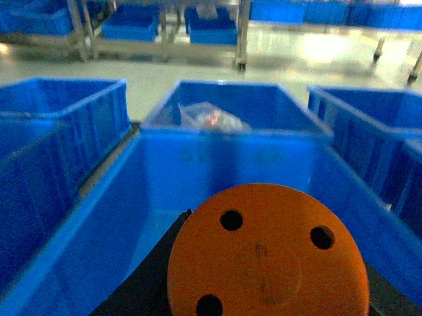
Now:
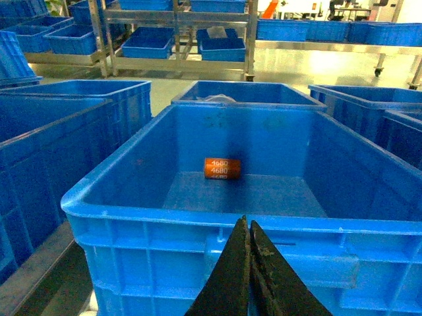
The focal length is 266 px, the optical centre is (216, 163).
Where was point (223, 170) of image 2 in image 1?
hidden
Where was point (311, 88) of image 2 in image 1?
[310, 92]
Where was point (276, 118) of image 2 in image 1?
[270, 152]
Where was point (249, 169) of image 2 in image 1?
hidden
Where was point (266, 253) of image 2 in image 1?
on the gripper
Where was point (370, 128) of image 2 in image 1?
[383, 160]
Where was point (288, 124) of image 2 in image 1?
[285, 159]
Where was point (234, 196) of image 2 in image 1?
hidden
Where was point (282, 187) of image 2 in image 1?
hidden
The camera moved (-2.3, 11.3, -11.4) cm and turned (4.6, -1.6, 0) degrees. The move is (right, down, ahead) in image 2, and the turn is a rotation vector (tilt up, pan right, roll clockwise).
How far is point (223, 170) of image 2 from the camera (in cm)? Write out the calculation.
In image 1: hidden, so can't triangulate
Depth by eye ≈ 57.5 cm
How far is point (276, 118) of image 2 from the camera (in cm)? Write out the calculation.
In image 1: (270, 152)
Lens distortion: small
Without the rotation = (270, 152) rotated by (-4.6, 1.6, 0) degrees = (278, 173)
Shift in y = 173 - 118 = 55 px
Pixels from centre = 173 - 163 = 10 px
Depth = (focal length * move down - pixels from centre * move ahead) / shift = (266 * 11.3 - 10 * (-11.4)) / 55 = (3005.8 - (-114)) / 55 = 3119.8 / 55 = 56.7 cm
